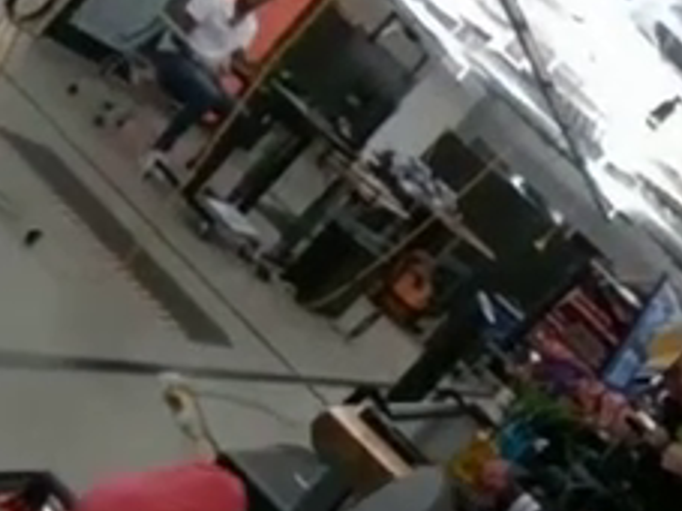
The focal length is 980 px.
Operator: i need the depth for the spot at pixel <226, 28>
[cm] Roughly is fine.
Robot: 593 centimetres
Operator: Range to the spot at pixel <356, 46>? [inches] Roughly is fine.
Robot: 233 inches
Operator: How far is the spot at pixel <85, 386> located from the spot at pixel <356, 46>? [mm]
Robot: 3156 millimetres
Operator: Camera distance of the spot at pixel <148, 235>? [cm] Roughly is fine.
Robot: 528 centimetres
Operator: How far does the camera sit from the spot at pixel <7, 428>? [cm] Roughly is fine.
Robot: 284 centimetres
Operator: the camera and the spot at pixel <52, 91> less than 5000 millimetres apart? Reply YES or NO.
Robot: NO
